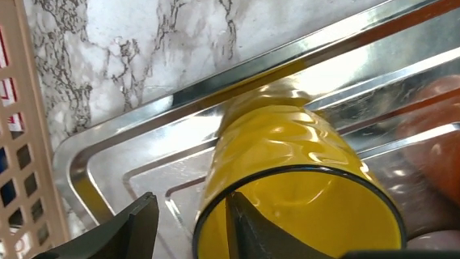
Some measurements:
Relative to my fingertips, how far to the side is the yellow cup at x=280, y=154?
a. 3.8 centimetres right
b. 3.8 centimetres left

a

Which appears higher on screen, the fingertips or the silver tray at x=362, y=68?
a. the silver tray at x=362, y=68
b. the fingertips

a

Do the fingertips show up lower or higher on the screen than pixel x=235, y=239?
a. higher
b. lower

a

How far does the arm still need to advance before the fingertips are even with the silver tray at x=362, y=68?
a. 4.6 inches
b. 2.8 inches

b

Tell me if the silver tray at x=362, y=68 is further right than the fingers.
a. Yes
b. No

a

